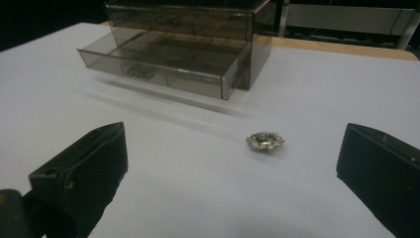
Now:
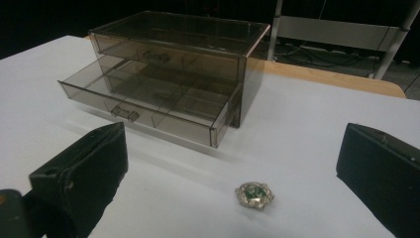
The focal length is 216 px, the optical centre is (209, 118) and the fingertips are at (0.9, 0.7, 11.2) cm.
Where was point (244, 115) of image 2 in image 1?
[253, 79]
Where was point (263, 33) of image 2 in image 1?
out of view
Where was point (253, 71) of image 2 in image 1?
[261, 35]
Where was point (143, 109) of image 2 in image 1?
[157, 68]
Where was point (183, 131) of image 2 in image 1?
[196, 86]
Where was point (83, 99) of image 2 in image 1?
[100, 67]
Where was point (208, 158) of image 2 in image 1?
[220, 115]
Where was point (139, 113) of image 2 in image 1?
[153, 72]
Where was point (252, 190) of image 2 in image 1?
[262, 137]
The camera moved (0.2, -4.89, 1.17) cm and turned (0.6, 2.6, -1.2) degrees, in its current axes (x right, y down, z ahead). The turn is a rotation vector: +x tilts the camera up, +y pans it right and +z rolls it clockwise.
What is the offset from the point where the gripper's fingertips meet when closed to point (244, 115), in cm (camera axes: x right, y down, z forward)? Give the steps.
Match in image 1: (253, 79)
Lens distortion: small
Corrected for the turn = (253, 79) rotated by (-0.6, -2.6, 1.2) degrees = (244, 82)
Disparity in y = 82 - 115 = -33 px
Pixels from centre = 82 - 118 = -36 px
Depth = (focal length * move down - pixels from centre * move ahead) / disparity = (216 * (-4.89) - (-36) * 1.17) / (-33) = (-1056.24 - (-42.12)) / (-33) = -1014.12 / (-33) = 30.7 cm
Right of the camera = (x - centre x) * depth / focal length = (244 - 209) * 30.7 / 216 = 5.0 cm
Down from the camera = (y - centre y) * depth / focal length = (115 - 118) * 30.7 / 216 = -0.4 cm
From the fingertips = (right, down, depth) - fingertips = (5.0, -0.4, 30.7) - (0.9, 0.7, 11.2) = (4.1, -1.1, 19.5) cm
Between the fingers? no
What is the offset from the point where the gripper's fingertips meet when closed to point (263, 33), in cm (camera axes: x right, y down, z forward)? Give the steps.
Match in image 1: out of view, so can't triangulate
Estimated depth ~ 29.7 cm
Right of the camera = (x - centre x) * depth / focal length = (263 - 209) * 29.7 / 216 = 7.4 cm
Down from the camera = (y - centre y) * depth / focal length = (33 - 118) * 29.7 / 216 = -11.7 cm
From the fingertips = (right, down, depth) - fingertips = (7.4, -11.7, 29.7) - (0.9, 0.7, 11.2) = (6.5, -12.4, 18.5) cm
Between the fingers? no
